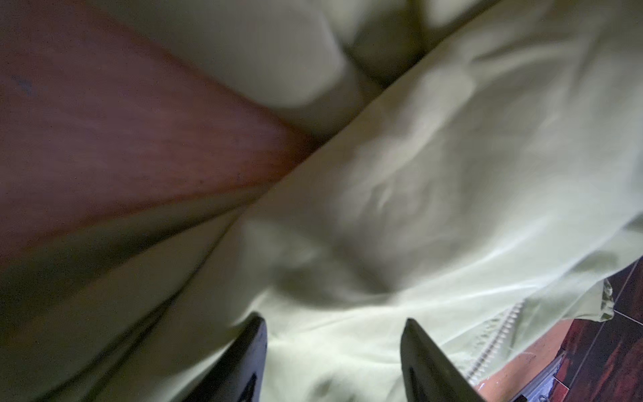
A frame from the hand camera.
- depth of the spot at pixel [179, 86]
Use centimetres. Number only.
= 6.6
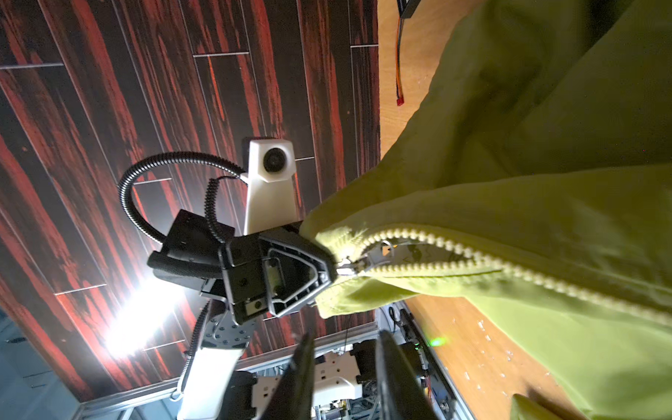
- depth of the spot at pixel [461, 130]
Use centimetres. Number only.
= 20.9
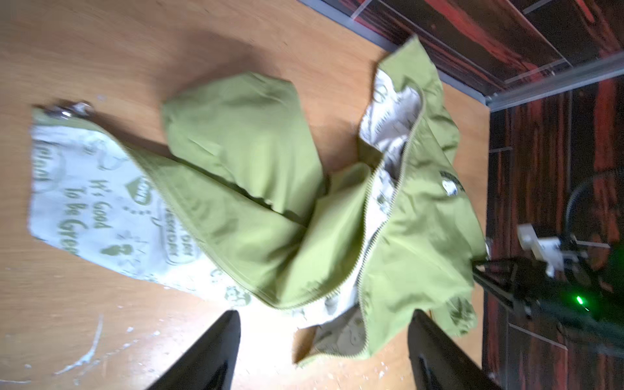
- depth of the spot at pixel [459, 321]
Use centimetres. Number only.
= 46.4
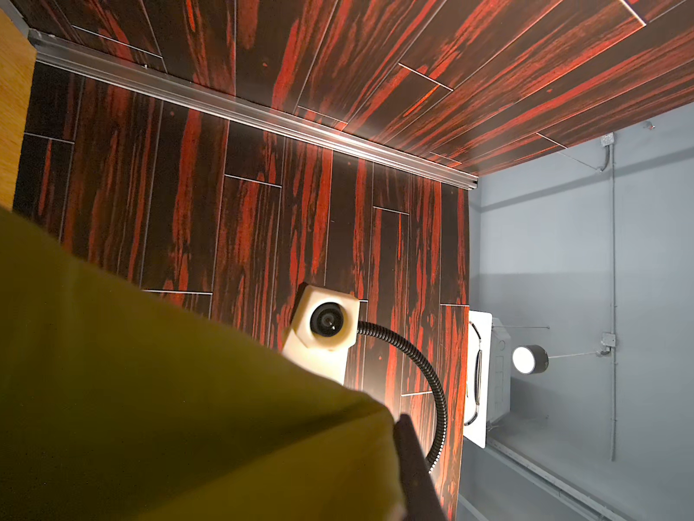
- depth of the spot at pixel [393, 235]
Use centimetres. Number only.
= 76.8
